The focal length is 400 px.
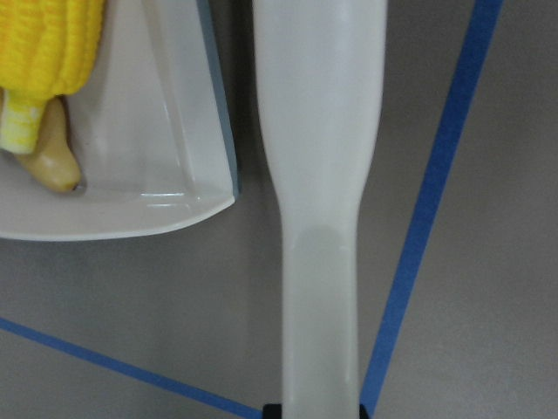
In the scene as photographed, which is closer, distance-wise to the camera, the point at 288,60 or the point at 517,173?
the point at 288,60

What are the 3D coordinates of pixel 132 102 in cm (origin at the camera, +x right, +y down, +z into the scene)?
(-7.9, -5.6, 21.6)

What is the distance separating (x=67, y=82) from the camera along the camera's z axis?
18.1 centimetres

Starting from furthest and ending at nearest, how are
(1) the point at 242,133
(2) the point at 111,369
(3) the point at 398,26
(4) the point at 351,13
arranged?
(2) the point at 111,369 > (1) the point at 242,133 > (3) the point at 398,26 > (4) the point at 351,13

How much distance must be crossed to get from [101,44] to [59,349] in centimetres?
21.8

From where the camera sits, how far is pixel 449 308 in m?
0.202

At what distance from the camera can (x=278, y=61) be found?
12.1 centimetres

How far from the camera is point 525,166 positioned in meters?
0.173

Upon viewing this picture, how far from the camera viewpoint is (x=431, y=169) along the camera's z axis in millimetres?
185

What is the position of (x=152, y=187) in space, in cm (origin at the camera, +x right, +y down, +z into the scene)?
(-7.2, -1.2, 22.8)

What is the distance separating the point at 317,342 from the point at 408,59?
0.408ft

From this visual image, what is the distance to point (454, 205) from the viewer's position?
186mm

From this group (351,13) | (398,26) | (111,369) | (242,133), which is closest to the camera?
(351,13)

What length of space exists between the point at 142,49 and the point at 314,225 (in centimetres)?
14.3

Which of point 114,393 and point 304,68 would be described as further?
point 114,393

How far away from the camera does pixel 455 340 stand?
0.205 metres

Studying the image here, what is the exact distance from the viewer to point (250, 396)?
0.256m

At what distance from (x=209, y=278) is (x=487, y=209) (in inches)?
5.97

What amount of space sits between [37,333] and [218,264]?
6.61 inches

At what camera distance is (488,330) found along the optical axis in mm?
199

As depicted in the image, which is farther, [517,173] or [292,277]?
[517,173]

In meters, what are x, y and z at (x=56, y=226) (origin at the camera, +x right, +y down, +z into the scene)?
(-0.117, 0.010, 0.210)

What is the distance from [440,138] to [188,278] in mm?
158
